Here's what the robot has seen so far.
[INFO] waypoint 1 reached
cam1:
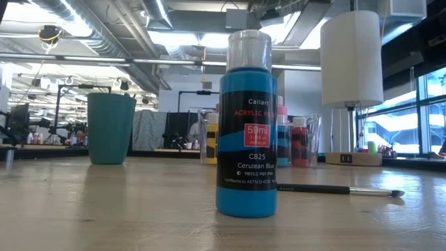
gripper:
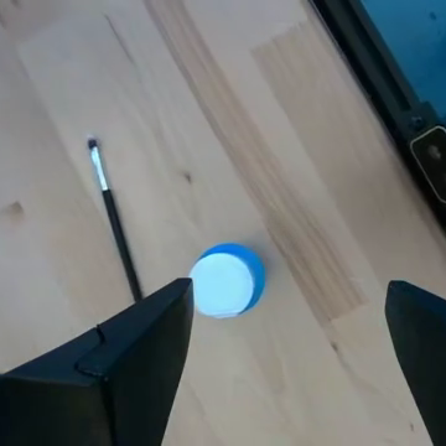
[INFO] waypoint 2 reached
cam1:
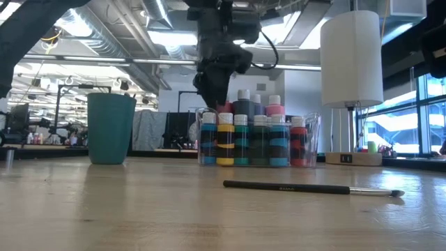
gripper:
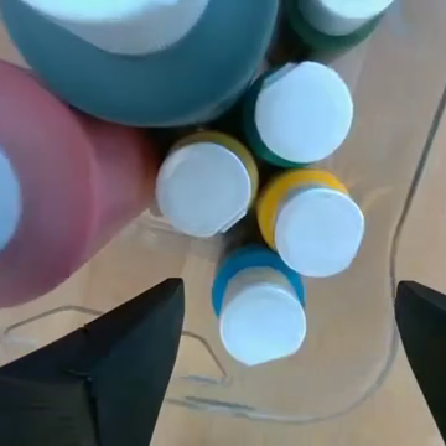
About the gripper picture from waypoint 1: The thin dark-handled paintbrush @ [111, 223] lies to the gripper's left.
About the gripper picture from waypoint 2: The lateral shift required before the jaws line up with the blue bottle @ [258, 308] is 0.8 cm left.
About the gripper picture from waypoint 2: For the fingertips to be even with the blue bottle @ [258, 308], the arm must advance 0.8 cm.
